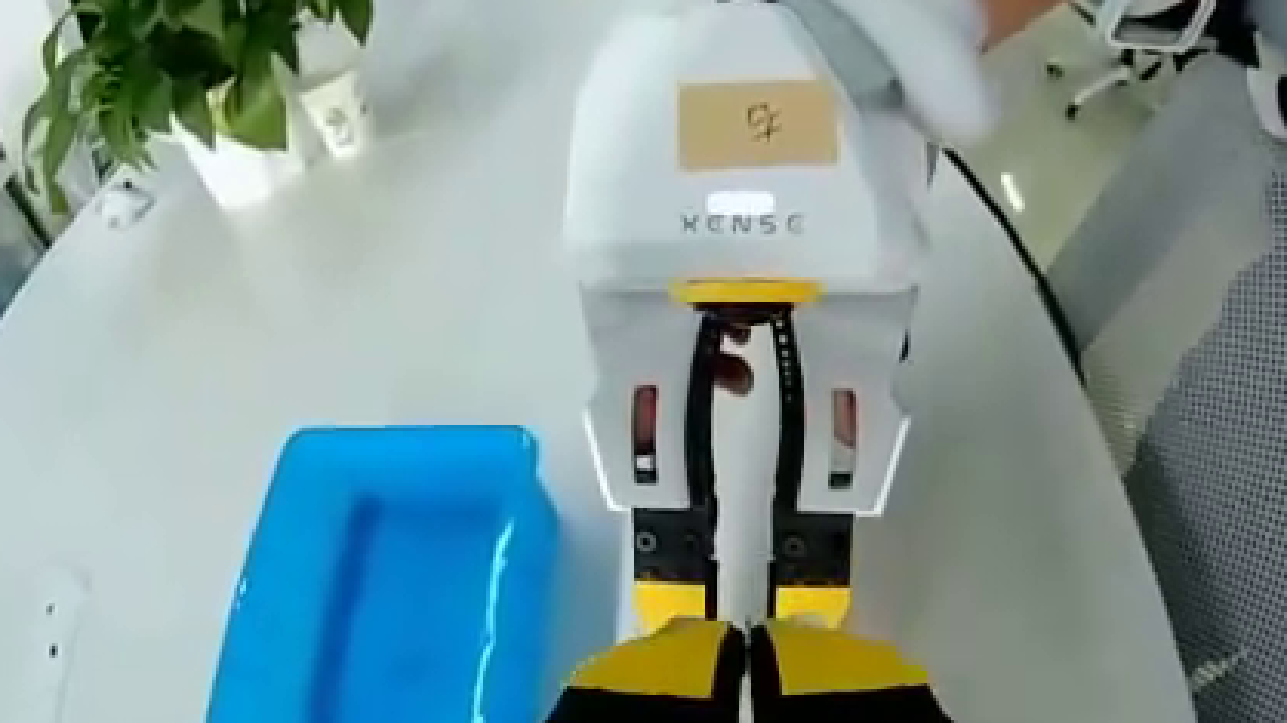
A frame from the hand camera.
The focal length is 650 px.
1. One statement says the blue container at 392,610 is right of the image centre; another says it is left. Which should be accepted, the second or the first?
the second
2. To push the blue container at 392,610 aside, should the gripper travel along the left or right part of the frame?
left
